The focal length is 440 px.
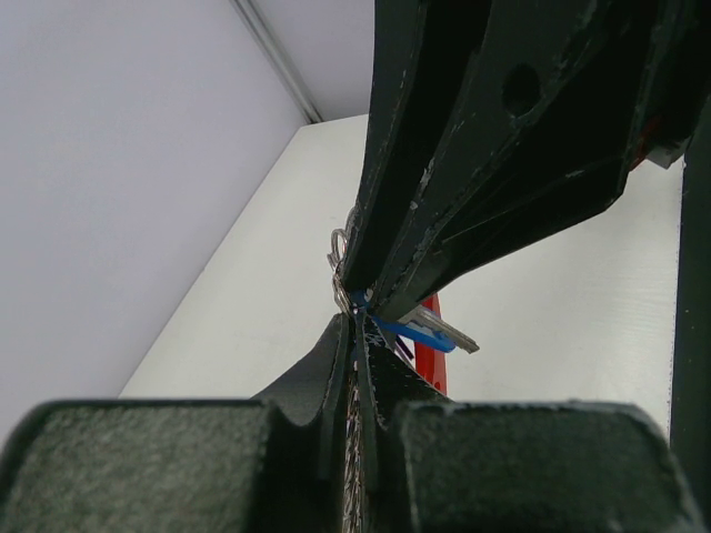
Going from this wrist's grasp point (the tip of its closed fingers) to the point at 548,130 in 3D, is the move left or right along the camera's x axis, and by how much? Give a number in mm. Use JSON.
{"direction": "right", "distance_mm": 48}

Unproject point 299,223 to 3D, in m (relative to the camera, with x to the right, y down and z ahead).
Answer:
(-0.098, -0.083, 0.731)

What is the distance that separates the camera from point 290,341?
576 mm

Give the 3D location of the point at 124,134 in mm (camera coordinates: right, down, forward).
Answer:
(-352, -209, 651)

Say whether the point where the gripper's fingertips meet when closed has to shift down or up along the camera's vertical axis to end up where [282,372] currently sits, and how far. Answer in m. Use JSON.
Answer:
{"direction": "down", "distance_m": 0.108}

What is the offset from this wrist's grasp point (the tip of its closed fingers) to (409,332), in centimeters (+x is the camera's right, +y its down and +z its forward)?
(2.0, 0.4, 0.3)

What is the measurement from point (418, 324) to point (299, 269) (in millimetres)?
515

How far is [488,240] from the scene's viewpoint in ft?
0.432

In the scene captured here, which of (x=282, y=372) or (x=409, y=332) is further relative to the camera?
(x=282, y=372)

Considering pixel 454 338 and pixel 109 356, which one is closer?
pixel 454 338

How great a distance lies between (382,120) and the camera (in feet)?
0.368

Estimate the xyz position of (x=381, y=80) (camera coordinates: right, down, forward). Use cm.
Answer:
(0.6, -4.9, 10.9)

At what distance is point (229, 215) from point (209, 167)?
9.6cm

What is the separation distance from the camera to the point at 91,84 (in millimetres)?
611

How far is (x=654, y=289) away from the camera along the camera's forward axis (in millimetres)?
404

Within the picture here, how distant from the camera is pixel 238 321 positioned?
647mm

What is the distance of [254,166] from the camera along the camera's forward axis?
86.2cm

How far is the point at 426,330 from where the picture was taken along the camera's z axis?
0.518 feet

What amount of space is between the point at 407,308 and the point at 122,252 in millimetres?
649

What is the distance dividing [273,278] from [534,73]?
61.7 cm

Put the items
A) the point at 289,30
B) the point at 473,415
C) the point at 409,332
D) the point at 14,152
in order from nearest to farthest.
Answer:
the point at 473,415, the point at 409,332, the point at 14,152, the point at 289,30

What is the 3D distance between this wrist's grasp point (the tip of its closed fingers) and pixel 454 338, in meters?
0.043

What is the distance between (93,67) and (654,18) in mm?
730

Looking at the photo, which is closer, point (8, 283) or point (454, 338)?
point (454, 338)

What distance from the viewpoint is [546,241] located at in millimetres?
489

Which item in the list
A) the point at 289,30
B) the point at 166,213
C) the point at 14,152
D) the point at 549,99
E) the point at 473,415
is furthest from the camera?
the point at 289,30
